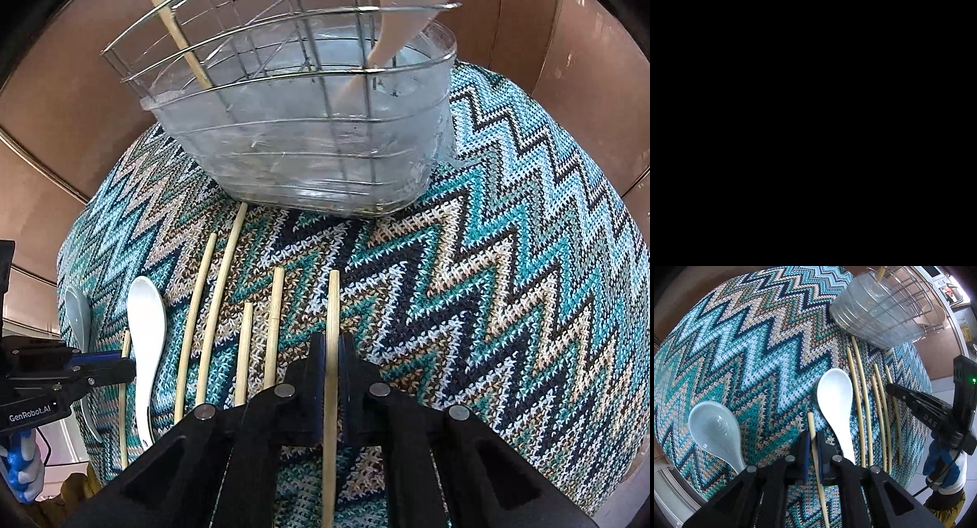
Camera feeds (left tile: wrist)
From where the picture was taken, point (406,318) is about 12.0 cm away.
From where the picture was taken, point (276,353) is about 12.4 cm away.
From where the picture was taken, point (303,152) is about 9.8 cm away.
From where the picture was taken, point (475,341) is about 10.9 cm away.
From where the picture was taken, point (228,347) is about 13.1 cm away.
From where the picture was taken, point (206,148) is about 10.6 cm away.
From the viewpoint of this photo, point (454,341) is 11.2 cm away.
